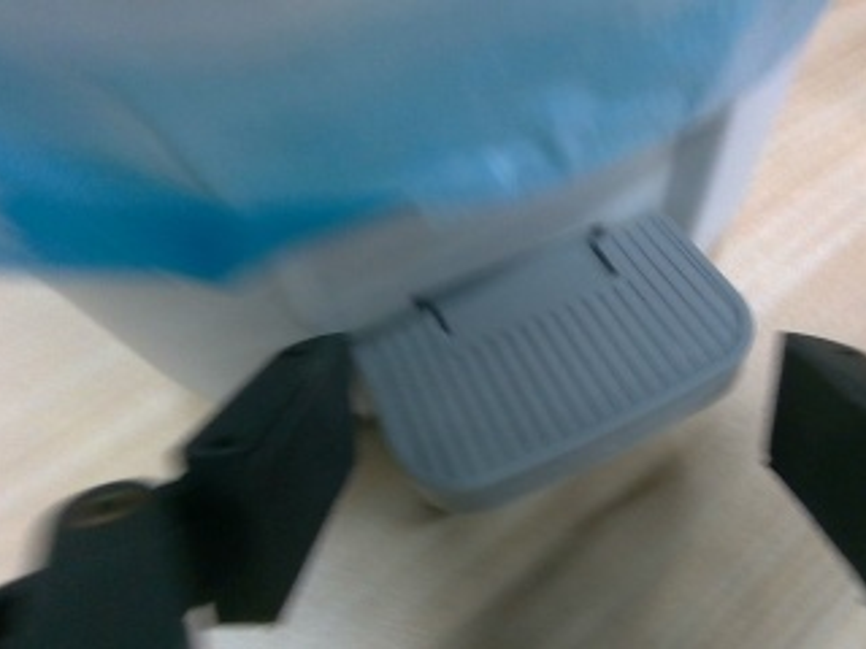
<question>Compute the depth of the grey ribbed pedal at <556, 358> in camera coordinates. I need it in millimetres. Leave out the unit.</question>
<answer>109</answer>
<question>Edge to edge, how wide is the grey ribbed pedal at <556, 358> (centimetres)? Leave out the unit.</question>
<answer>6.0</answer>
